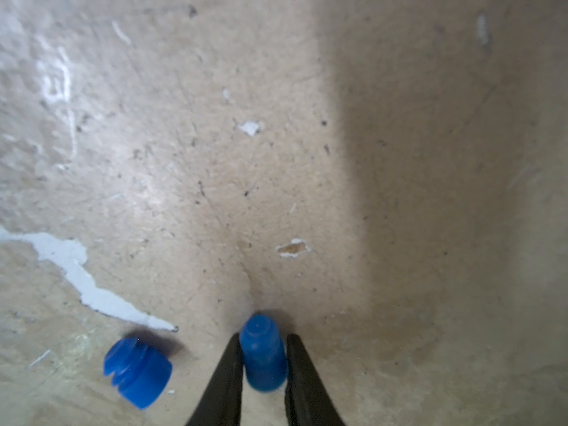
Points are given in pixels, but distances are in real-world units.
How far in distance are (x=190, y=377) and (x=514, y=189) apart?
0.14 meters

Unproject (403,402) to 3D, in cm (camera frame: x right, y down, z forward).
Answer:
(6.3, 9.3, 13.3)

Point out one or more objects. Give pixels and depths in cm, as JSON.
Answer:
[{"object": "blue stopper", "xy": [262, 354], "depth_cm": 8.0}]

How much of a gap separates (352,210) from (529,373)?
0.15m

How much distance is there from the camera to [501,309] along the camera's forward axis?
0.11 m

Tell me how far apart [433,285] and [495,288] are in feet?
0.09

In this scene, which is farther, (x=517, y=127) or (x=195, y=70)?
(x=517, y=127)

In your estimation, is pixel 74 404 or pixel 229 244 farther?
pixel 74 404

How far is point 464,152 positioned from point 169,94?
0.08 meters

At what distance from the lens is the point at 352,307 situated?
9.5 centimetres

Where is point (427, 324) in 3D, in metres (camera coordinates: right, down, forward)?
(0.060, 0.044, 0.107)

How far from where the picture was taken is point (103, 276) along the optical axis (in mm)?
72

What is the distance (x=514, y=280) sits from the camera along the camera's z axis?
0.339ft

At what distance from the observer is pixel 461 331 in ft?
0.37

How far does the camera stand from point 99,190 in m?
0.06

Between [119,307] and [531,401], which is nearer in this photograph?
[119,307]

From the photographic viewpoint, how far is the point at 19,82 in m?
0.05

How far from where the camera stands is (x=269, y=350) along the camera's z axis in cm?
8.1
